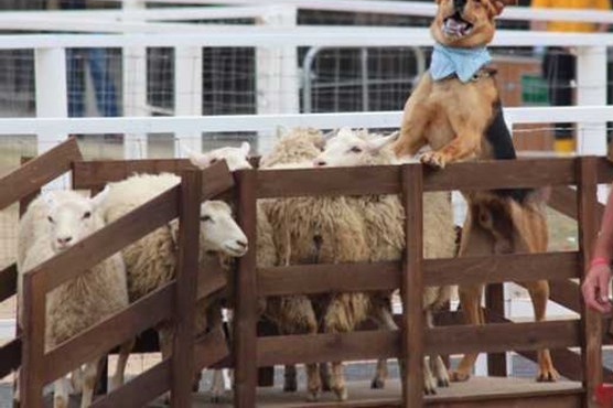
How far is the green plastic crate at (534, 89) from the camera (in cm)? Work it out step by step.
Endpoints: (535, 75), (535, 105)
Actual span ≈ 27.5 cm
Apparent span = 105 - 75 = 30 px
Focal length ≈ 4080 px
Distance from the camera = focal length · actual span / apparent span = 4080 · 27.5 / 30 = 3740.0 cm
